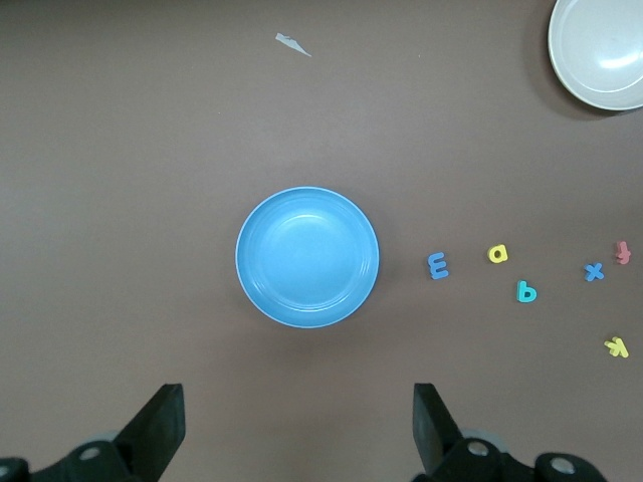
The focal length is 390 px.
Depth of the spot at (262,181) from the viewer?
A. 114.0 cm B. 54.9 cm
B
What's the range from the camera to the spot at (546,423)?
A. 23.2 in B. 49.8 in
A
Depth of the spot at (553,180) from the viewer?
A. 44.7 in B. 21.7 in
B
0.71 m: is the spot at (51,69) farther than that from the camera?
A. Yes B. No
B
